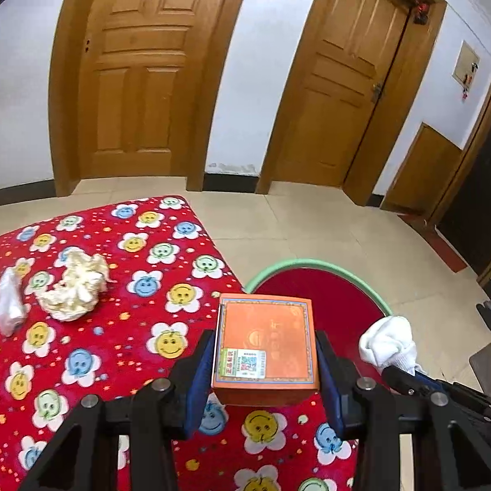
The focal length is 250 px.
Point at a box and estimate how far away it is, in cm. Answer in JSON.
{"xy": [264, 362], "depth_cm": 9.9}
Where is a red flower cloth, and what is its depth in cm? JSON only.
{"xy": [255, 469], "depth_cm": 14.4}
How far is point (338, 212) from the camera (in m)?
1.742
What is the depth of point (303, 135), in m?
1.615
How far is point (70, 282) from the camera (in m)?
0.176
